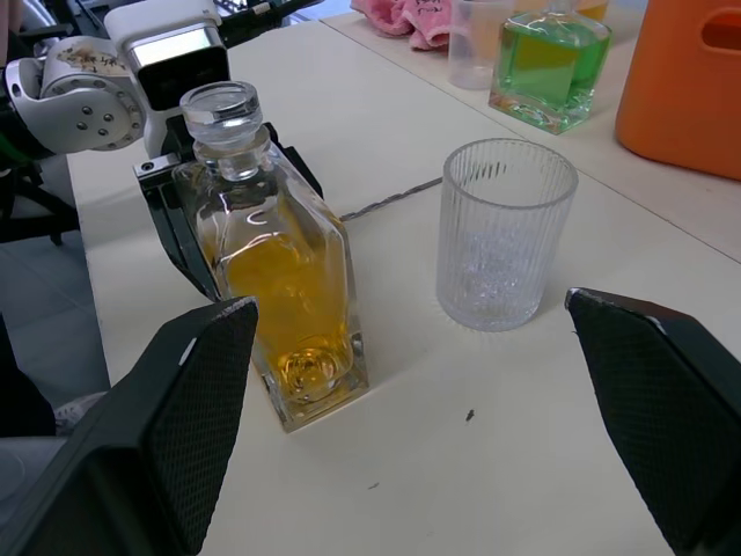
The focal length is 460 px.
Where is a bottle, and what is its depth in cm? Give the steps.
Pixel: (273, 243)
Endpoints: (213, 274), (334, 216)
Apparent span = √((334 − 213)² + (274 − 216)²) = 134 px
Physical span ≈ 5.1 cm
Depth = focal length × physical span ÷ apparent span = 460 × 5.1 ÷ 134 = 17.5 cm
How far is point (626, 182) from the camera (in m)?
0.377
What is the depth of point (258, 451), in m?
0.228
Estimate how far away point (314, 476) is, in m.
0.218
